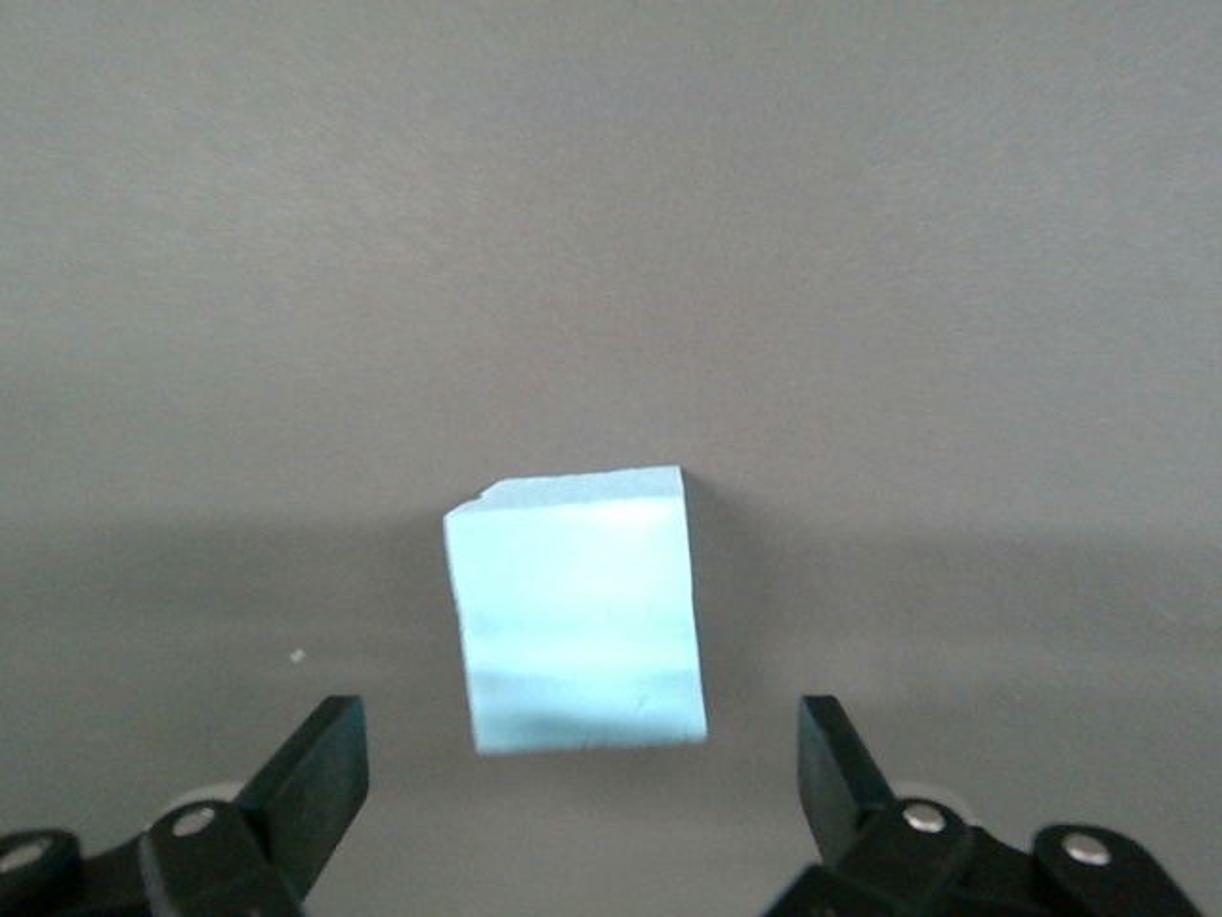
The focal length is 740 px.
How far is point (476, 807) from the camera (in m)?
0.24
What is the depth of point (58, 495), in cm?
23.9
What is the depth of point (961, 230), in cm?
21.7
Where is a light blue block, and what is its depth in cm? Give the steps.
Pixel: (569, 568)
Opposite edges: (461, 624), (691, 601)
Size in pixels = √((691 − 461)² + (624 − 601)²) = 231 px
Actual size ≈ 5.5 cm
Distance from the camera = focal length × actual size / size in pixels = 740 × 5.5 / 231 = 17.6 cm
